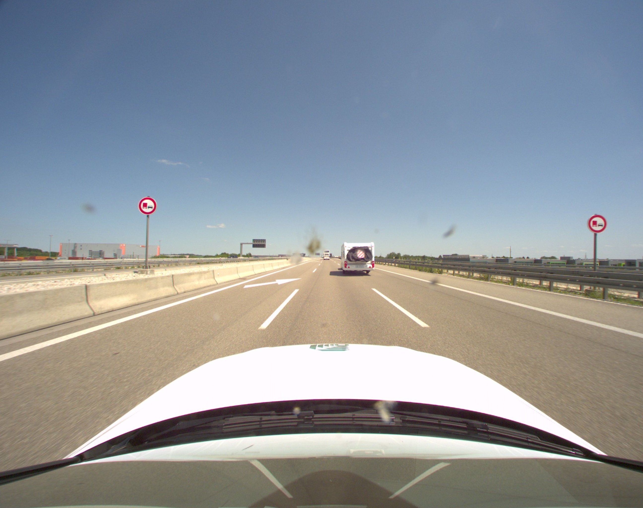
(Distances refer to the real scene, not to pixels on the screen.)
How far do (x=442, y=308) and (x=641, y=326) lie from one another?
147 inches

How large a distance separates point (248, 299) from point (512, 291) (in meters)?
10.4

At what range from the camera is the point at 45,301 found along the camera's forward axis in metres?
5.42

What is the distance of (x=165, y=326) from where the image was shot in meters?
5.29

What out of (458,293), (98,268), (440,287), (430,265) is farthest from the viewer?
(98,268)

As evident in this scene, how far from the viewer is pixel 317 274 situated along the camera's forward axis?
2009 centimetres

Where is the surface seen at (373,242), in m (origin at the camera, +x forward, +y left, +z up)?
(17.10, -3.36, 0.67)

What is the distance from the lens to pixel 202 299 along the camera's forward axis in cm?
869

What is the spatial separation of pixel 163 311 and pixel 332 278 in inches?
408

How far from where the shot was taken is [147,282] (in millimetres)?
8556

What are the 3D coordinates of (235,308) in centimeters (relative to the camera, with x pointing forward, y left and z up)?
(708, 267, -162)

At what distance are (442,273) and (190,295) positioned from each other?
17720 millimetres

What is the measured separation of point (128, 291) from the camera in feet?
25.1

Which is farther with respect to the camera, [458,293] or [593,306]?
[458,293]

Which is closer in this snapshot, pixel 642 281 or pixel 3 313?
pixel 3 313

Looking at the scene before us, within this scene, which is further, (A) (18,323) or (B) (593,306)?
(B) (593,306)

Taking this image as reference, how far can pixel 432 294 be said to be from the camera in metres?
9.11

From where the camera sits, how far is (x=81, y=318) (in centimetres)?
600

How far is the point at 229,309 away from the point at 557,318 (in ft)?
27.6

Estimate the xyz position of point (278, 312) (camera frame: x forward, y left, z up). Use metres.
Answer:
(6.56, 1.30, -1.60)

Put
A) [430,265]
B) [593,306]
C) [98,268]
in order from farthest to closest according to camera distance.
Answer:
[98,268] > [430,265] > [593,306]

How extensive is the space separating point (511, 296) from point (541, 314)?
9.32ft

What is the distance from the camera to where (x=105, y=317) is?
20.4 feet
